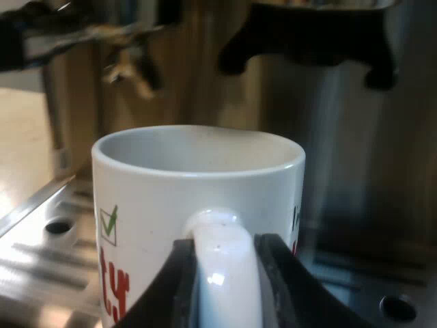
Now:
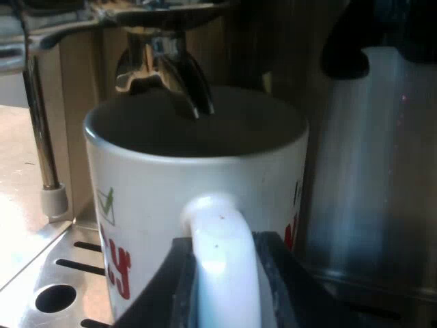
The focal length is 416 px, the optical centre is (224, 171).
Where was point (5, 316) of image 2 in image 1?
[24, 235]
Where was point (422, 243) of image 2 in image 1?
[316, 193]
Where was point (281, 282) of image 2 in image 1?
on the gripper
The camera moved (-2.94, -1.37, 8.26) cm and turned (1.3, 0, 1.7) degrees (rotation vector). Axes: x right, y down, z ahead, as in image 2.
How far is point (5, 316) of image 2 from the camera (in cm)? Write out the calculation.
Same point in image 1: (24, 235)
Lens distortion: small
Without the rotation = (24, 235) rotated by (-1.3, 0, -1.7) degrees = (25, 251)
Shift in y = 251 - 316 = -65 px
Pixels from centre = 251 - 171 = 80 px
Depth = (focal length * move down - pixels from centre * move ahead) / shift = (416 * (-1.37) - 80 * 8.26) / (-65) = (-569.92 - 660.8) / (-65) = -1230.72 / (-65) = 18.9 cm
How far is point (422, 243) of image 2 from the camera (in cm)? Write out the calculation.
Same point in image 1: (316, 193)
Lens distortion: small
Without the rotation = (316, 193) rotated by (-1.3, 0, -1.7) degrees = (317, 200)
Shift in x = 317 - 422 = -105 px
Pixels from centre = 317 - 224 = 93 px
Depth = (focal length * move right - pixels from centre * move ahead) / shift = (416 * (-2.94) - 93 * 8.26) / (-105) = (-1223.04 - 768.18) / (-105) = -1991.22 / (-105) = 19.0 cm
